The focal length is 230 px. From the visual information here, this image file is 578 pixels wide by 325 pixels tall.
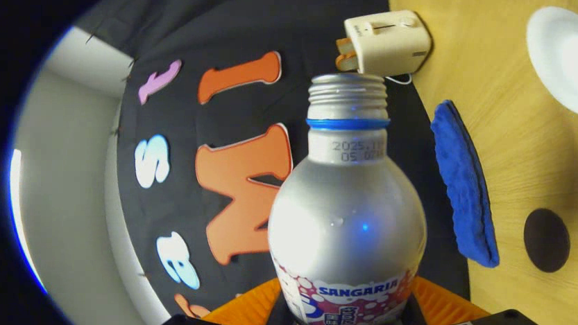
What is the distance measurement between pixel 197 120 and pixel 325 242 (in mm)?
749

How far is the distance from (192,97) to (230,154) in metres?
0.32

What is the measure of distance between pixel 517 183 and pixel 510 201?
42 millimetres

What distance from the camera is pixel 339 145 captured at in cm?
7.3

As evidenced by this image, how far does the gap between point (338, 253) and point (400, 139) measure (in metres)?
0.51

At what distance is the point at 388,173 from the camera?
0.07 metres

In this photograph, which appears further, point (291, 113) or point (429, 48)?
point (291, 113)

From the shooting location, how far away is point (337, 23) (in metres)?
0.52

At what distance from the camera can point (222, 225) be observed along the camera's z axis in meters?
0.57

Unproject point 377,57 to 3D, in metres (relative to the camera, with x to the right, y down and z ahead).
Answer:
(0.156, -0.237, 0.364)

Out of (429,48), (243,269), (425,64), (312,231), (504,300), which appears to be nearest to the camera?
(312,231)

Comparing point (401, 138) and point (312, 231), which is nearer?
point (312, 231)

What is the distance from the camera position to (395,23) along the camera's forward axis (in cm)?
31.2

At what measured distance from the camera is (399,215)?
0.07 m

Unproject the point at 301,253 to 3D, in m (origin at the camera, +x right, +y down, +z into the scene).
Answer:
(0.003, 0.035, 0.069)

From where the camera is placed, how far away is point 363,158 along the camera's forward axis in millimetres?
73

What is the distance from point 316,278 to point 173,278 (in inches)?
33.05

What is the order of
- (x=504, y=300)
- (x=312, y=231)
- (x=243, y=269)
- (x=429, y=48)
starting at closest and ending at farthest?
1. (x=312, y=231)
2. (x=504, y=300)
3. (x=429, y=48)
4. (x=243, y=269)

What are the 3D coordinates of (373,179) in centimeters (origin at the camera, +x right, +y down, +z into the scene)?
(2.9, 0.6, 7.1)

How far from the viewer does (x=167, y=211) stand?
2.223ft

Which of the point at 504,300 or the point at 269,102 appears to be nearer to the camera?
the point at 504,300

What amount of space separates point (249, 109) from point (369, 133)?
610 mm

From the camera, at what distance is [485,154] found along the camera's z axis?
0.26 meters
